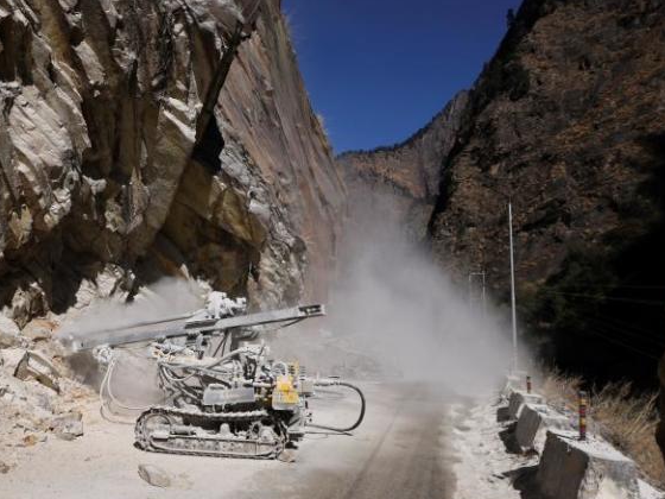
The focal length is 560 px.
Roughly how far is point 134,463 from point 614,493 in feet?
16.8

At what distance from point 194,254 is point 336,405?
6.33 meters

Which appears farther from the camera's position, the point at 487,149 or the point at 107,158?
the point at 487,149

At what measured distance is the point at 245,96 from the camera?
2103cm

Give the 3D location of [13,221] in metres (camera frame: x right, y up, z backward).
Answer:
(-5.20, 0.46, -8.61)

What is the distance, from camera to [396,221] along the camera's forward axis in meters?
64.3

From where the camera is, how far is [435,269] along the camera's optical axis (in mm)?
44838

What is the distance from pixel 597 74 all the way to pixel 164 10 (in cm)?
4108

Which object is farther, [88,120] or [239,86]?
[239,86]

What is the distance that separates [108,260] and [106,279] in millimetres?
432

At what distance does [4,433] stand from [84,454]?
0.97 metres

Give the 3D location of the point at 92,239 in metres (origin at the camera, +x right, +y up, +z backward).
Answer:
(-5.13, 0.21, -11.38)

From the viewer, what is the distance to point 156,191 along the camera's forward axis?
43.2ft

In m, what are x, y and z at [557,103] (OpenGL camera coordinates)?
(17.21, 11.19, -45.79)

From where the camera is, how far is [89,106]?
35.7 ft

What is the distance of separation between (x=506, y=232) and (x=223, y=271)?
29854 millimetres

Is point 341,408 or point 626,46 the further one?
point 626,46

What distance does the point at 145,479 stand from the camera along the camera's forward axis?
5.87m

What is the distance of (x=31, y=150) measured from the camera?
8918mm

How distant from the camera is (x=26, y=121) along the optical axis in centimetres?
896

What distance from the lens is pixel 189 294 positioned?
15.0 meters

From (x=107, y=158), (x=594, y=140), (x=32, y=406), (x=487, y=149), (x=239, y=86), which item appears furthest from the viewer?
(x=487, y=149)

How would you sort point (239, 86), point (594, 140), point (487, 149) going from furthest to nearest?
1. point (487, 149)
2. point (594, 140)
3. point (239, 86)
